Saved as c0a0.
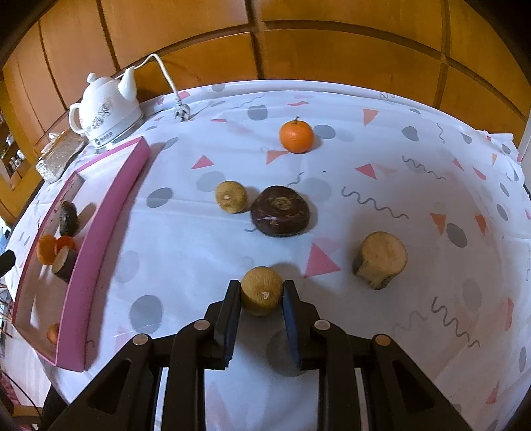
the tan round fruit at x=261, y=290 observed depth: 11.0 centimeters
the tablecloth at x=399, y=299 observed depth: 11.4 centimeters
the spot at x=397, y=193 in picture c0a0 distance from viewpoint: 16.9 centimeters
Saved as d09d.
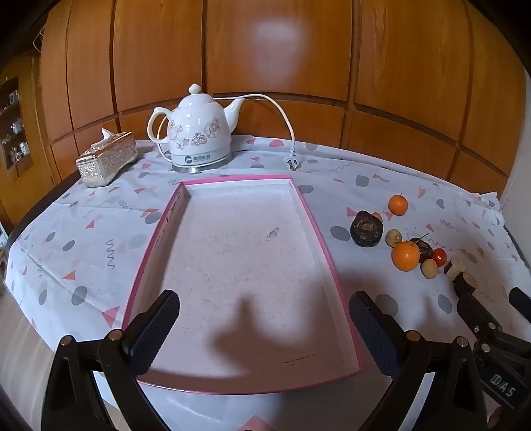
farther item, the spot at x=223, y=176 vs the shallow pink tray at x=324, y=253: the spot at x=223, y=176
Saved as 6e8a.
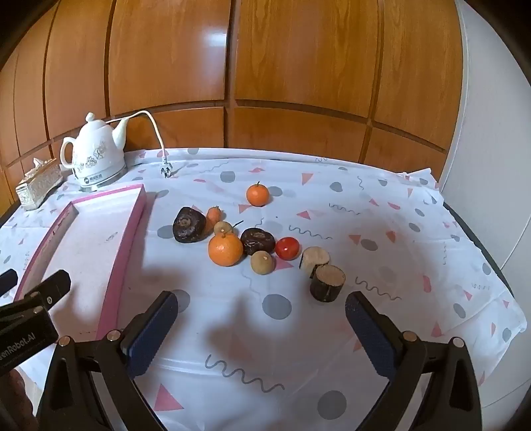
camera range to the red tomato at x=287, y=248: 24.7 centimeters
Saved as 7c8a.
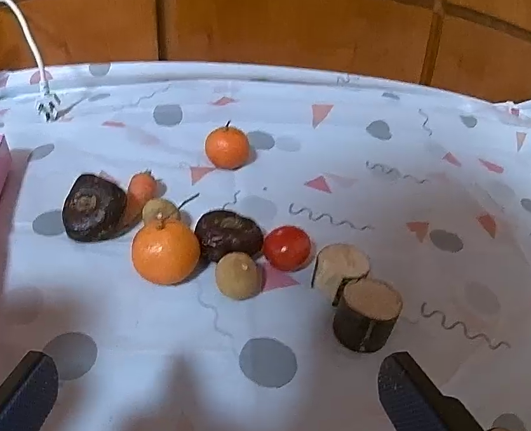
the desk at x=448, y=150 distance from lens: 42.9 centimeters
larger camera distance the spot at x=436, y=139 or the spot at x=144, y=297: the spot at x=436, y=139
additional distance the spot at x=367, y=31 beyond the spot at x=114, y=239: 24.8 centimeters
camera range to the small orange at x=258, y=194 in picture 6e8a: 33.8 centimeters
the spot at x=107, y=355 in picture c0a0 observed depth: 10.2 centimeters
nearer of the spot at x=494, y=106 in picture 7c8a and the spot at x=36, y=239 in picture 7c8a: the spot at x=36, y=239 in picture 7c8a
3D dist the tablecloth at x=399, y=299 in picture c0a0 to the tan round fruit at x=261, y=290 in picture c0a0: 9.8 centimeters
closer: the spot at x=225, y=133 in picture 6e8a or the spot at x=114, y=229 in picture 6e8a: the spot at x=114, y=229 in picture 6e8a
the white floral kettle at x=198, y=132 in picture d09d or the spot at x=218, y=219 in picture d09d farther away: the white floral kettle at x=198, y=132 in picture d09d
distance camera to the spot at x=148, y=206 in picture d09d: 32.0 centimeters
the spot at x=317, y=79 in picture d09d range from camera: 38.7 centimeters
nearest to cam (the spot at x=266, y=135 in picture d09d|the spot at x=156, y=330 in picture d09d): the spot at x=156, y=330 in picture d09d
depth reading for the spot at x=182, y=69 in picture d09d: 40.5 centimeters
